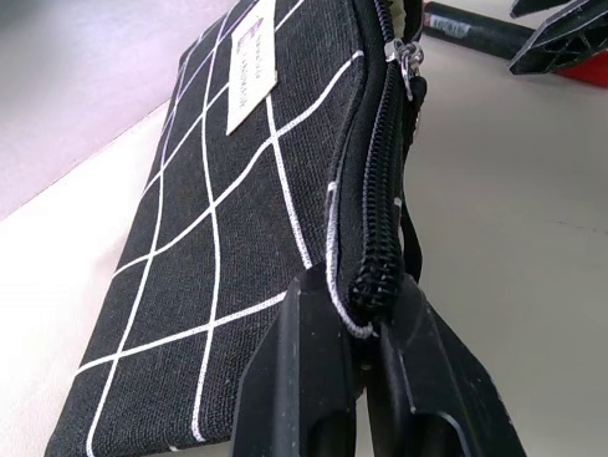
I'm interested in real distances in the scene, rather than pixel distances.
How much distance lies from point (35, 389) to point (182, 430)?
66mm

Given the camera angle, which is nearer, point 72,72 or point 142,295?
point 142,295

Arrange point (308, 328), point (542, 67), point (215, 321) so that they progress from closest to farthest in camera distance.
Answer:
1. point (308, 328)
2. point (215, 321)
3. point (542, 67)

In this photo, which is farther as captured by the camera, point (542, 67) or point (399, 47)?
point (542, 67)

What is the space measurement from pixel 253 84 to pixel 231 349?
0.09 meters

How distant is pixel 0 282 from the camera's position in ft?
0.59

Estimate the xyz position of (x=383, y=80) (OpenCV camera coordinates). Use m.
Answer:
(0.018, -0.033, 0.111)

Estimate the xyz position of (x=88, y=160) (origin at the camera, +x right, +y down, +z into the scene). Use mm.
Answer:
(-98, -31, 226)

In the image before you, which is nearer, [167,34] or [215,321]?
[215,321]

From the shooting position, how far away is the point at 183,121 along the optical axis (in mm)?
207

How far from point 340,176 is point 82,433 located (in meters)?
0.10

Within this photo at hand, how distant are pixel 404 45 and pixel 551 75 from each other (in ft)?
0.61

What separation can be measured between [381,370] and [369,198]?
31 millimetres

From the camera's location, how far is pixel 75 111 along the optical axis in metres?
0.25

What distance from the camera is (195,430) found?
109 mm

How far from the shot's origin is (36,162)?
0.23 metres

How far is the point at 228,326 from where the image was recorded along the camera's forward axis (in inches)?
4.71

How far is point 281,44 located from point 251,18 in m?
0.04

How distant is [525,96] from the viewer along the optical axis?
25.3 centimetres

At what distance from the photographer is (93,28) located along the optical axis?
31.8 centimetres

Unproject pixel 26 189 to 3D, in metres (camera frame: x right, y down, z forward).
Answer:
(-0.120, -0.017, 0.214)

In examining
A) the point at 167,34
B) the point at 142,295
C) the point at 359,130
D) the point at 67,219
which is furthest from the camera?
the point at 167,34

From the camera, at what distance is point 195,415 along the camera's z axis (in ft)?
0.37
